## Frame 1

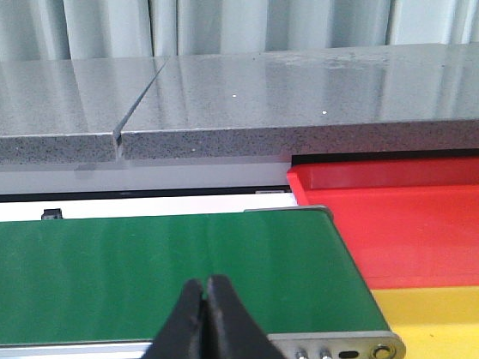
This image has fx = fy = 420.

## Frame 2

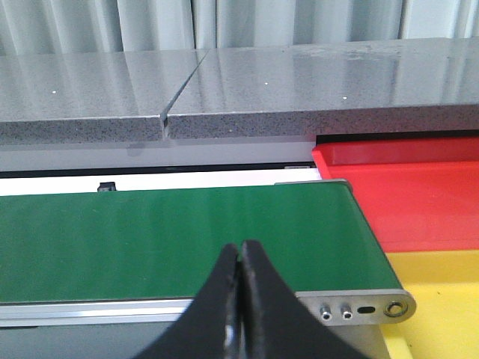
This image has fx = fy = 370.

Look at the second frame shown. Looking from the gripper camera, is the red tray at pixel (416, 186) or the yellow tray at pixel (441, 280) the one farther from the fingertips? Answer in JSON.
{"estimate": "red tray"}

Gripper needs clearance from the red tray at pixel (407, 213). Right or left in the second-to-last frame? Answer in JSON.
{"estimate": "left"}

